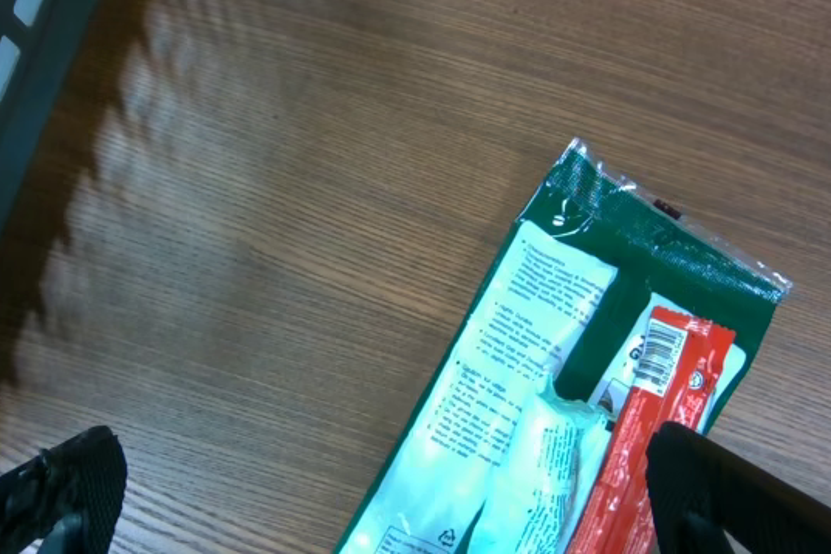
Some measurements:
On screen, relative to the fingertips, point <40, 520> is lower.
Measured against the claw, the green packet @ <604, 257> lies right.
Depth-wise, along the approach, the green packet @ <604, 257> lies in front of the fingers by 0.154m.
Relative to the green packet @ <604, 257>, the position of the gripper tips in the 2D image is lower.
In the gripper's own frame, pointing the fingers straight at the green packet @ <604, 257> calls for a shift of 0.105m to the right and 0.026m down.
